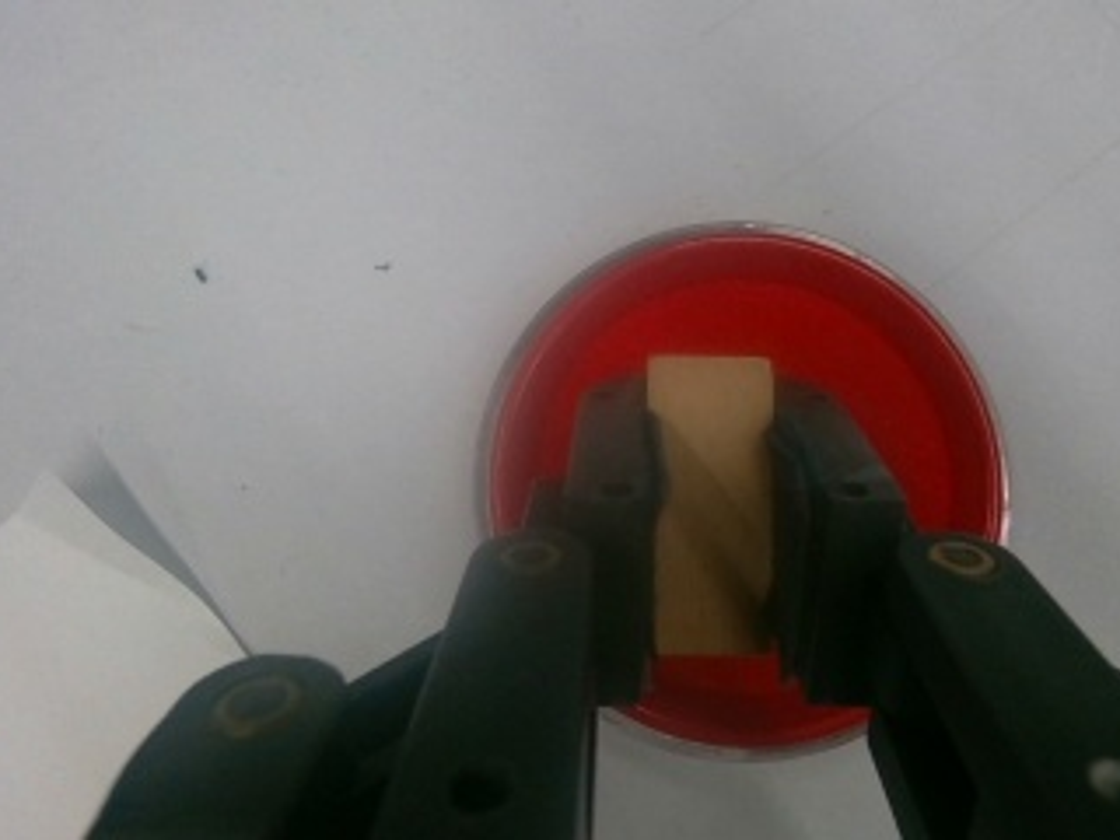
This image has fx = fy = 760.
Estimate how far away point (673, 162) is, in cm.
13.4
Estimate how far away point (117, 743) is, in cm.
11.9
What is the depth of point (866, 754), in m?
0.121
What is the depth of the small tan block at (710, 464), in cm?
9.4
